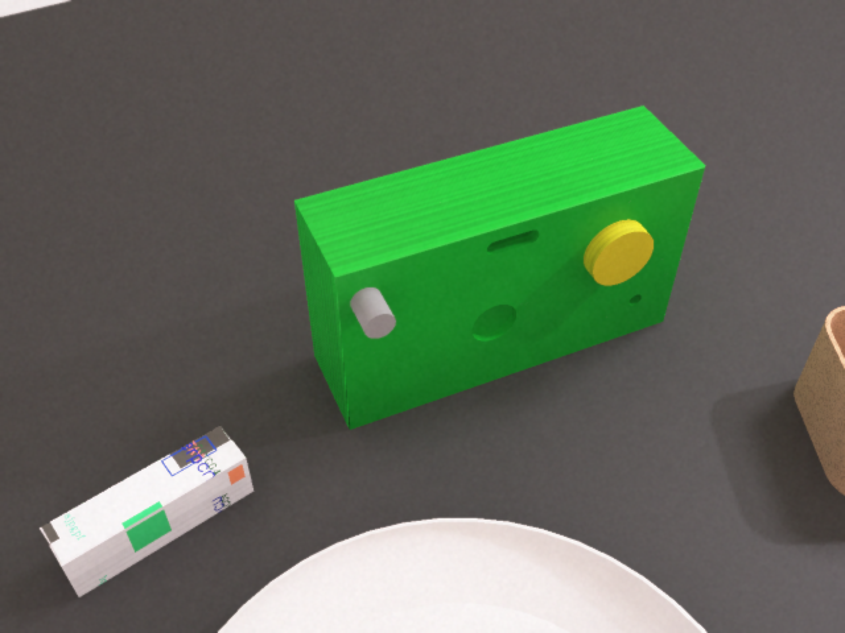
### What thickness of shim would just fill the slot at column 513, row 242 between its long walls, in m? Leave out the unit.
0.007

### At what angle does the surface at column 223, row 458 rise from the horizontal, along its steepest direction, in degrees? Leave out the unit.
1

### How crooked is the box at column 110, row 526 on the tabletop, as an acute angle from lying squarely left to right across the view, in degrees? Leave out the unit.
38

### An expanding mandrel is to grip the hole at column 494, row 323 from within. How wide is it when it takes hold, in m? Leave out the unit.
0.022

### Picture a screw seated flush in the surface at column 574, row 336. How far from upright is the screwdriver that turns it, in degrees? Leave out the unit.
90

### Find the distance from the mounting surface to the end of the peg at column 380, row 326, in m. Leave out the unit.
0.015

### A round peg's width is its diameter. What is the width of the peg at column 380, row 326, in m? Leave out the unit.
0.013

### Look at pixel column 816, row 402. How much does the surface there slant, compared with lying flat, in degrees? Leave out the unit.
90

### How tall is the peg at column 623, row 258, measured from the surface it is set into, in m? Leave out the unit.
0.008

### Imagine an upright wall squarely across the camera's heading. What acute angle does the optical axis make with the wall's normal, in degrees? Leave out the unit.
47

